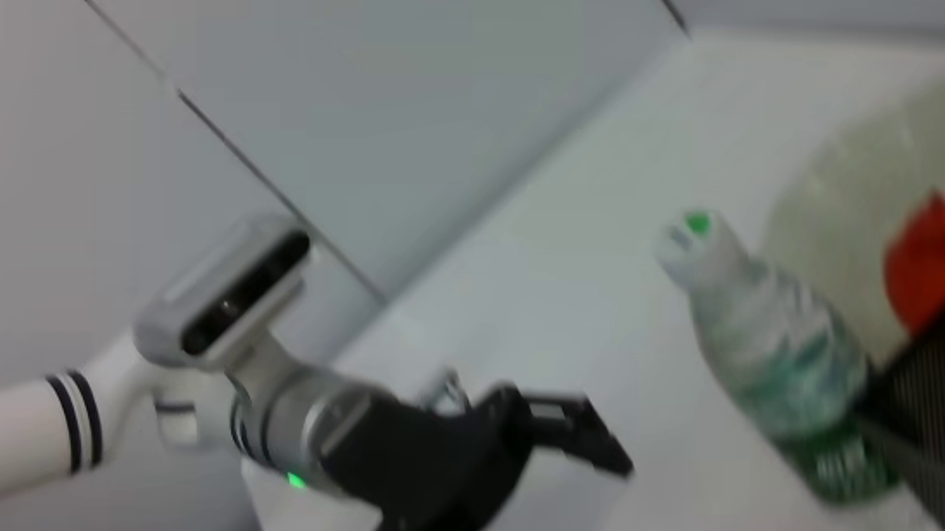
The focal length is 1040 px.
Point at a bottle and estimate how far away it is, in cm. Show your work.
Position in the image: (785, 356)
Edge pixels: (745, 414), (849, 331)
Span in pixels = √((849 - 745)² + (414 - 331)²) = 133 px
True span ≈ 5.7 cm
Distance from the camera = focal length × true span / span in pixels = 1040 × 5.7 / 133 = 44.6 cm
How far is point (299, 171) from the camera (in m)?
0.961
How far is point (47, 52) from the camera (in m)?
0.871
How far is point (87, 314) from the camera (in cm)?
93.3
